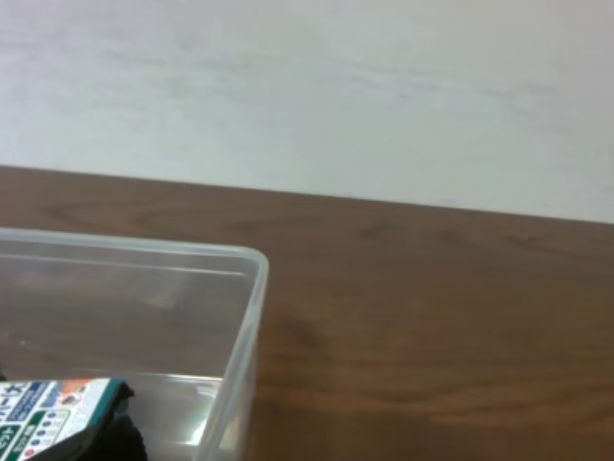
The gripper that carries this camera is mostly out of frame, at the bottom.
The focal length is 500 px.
Question: Is the container @ (69,305) further left than the gripper is? (Y/N)
Answer: Y.

Question: Would the gripper still be short of the container @ (69,305) after advancing 14 in in the direction it points? (Y/N)
Answer: N.

